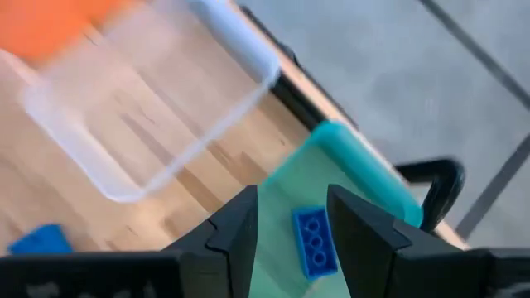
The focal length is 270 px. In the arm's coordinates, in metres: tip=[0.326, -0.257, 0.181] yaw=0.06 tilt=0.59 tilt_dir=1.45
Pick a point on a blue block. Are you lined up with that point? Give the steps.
Blue block: at (310, 216)
Where the gripper would land: (260, 204)
Error right in the picture ≈ 0.046 m
Error up in the picture ≈ -0.013 m
Picture right, in the arm's axes = (cos(yaw), sin(yaw)) = (cos(0.06), sin(0.06)) = (0.998, 0.060)
Picture up, in the arm's axes = (-sin(yaw), cos(yaw)) = (-0.060, 0.998)
Move = error right × picture right + error up × picture up = 0.046 × (0.998, 0.060) + (-0.013) × (-0.060, 0.998) = (0.047, -0.010) m
Target = tip + move = (0.326, -0.257) + (0.047, -0.010) = (0.373, -0.267) m
Distance to move = √(0.047² + (-0.010)²) = 0.048 m
Lined up (within 0.02 m)? 0.048 ≥ 0.02, so no
